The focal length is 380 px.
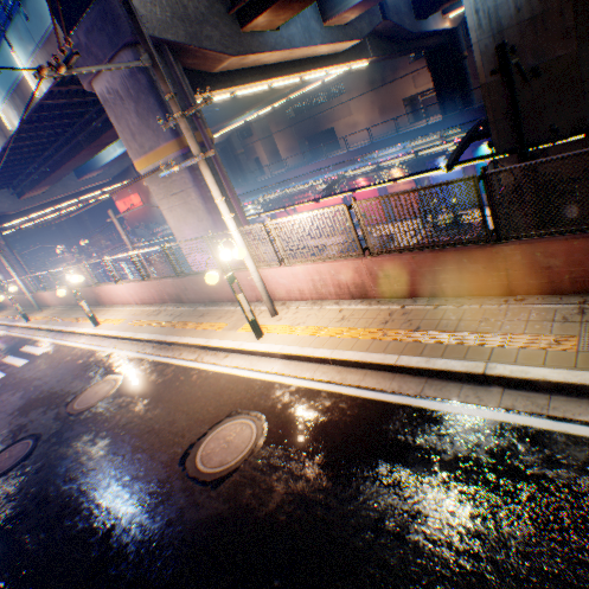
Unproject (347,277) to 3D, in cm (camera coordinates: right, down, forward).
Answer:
(121, -39, 843)

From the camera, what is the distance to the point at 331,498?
474 centimetres

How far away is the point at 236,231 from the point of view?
8879 mm

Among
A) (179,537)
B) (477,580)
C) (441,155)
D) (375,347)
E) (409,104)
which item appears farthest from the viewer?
(409,104)

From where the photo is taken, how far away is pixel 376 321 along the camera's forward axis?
7494 millimetres

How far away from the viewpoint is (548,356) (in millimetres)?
4914

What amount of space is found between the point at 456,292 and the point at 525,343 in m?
1.84

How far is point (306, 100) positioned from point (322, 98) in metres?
3.03

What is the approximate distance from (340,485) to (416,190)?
4670 millimetres

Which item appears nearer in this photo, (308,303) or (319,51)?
(308,303)

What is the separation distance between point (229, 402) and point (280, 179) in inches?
1346

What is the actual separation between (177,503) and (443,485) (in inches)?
148

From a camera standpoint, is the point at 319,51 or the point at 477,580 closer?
the point at 477,580

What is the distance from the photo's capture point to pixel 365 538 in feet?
13.6

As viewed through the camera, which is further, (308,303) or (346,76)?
(346,76)

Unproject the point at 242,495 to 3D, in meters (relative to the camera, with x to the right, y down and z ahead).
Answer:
(-0.68, 2.70, 5.37)

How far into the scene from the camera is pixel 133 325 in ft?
46.2

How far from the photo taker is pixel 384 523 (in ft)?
13.8

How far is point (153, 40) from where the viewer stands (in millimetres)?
11007

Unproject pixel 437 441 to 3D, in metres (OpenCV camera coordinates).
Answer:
(1.81, 1.83, 4.78)

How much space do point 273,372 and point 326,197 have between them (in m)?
13.4

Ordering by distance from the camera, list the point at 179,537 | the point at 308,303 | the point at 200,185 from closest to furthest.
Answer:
the point at 179,537, the point at 308,303, the point at 200,185

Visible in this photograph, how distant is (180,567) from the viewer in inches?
190
